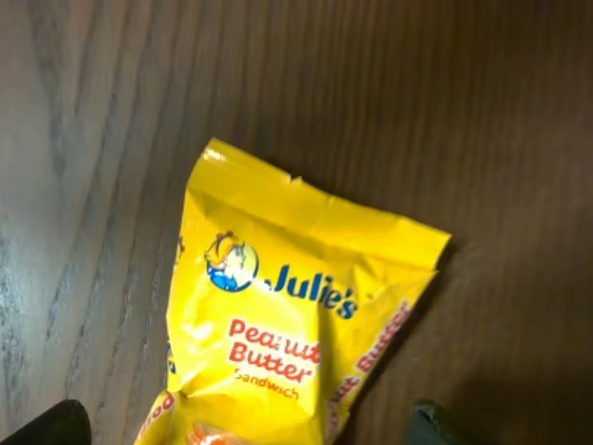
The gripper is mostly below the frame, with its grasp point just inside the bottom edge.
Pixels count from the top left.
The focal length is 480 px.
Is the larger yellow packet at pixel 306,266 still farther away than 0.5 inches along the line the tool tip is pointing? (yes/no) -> yes
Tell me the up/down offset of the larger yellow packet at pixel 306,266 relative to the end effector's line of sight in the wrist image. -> It's 1.0 inches up.
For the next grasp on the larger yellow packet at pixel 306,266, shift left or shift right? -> Looks like right.
